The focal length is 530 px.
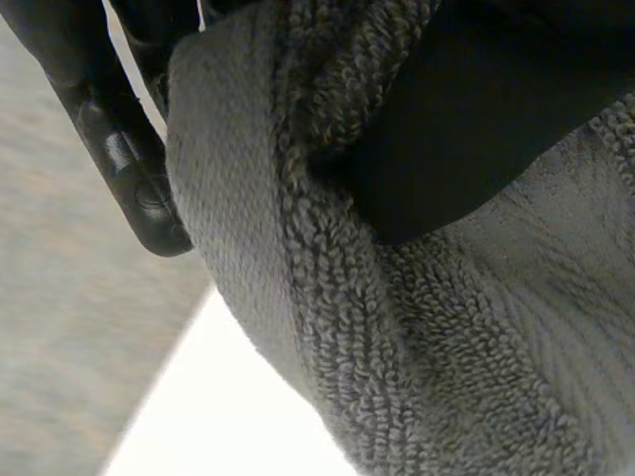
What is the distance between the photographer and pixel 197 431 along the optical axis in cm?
43.3

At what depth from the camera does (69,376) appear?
0.525m

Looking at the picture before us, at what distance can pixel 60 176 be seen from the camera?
0.493m

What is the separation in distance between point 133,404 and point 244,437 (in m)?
0.235

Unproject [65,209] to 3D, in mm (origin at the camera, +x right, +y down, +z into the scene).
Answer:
(-238, -27, 500)

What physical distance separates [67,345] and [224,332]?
6.52 inches

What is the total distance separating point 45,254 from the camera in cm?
49.8

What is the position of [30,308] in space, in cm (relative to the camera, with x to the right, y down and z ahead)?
(-27.3, 6.7, 50.0)

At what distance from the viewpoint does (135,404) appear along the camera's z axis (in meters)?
0.557

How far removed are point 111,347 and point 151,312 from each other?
0.171ft

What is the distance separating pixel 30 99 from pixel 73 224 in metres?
0.118

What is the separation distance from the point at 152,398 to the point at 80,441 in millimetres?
86

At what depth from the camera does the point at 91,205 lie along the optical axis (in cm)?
50.9

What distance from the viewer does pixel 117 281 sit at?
1.738 ft

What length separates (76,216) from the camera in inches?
19.87

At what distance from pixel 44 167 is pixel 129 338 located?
18.7 centimetres

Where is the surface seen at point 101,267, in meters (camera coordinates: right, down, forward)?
(-0.213, 0.029, 0.522)

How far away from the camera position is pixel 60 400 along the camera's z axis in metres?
0.525
